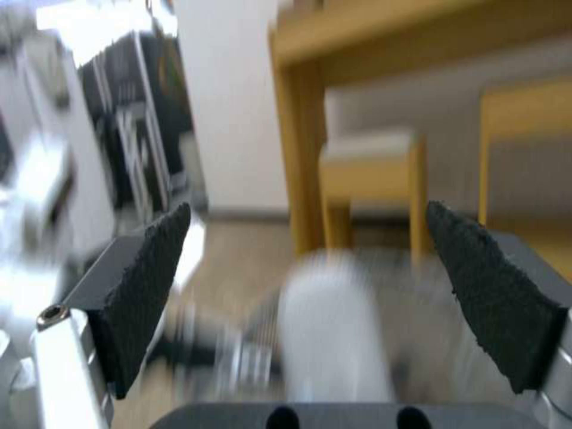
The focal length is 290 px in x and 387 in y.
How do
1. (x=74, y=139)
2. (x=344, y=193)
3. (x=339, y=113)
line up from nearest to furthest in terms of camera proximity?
(x=344, y=193), (x=339, y=113), (x=74, y=139)

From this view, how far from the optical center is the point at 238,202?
2031 millimetres

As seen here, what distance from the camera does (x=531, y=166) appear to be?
1.117 metres

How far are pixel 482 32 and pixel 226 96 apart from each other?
1373 mm

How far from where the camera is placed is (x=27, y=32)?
164.0cm

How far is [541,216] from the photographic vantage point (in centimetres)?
104.3

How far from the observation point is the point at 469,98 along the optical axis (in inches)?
46.23

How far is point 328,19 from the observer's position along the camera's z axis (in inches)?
37.48

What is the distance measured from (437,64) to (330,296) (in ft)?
3.803

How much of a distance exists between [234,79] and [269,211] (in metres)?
0.658

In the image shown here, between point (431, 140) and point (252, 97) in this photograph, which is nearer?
point (431, 140)

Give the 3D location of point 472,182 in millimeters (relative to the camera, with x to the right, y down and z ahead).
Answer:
(795, -106, 1241)

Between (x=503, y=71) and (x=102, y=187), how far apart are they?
230.1 cm

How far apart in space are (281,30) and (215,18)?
904mm

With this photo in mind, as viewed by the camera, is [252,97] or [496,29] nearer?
[496,29]

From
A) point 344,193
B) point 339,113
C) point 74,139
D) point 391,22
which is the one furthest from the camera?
point 74,139

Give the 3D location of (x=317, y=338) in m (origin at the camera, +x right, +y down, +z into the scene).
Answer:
(0.021, 0.067, 0.209)

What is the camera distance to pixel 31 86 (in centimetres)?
164.0

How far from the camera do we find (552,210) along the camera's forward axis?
44.01 inches

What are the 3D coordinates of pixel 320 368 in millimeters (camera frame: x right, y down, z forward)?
(23, 82, 205)

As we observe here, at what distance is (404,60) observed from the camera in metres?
1.154

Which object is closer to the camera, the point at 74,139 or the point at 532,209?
the point at 532,209

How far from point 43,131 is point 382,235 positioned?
1.966m
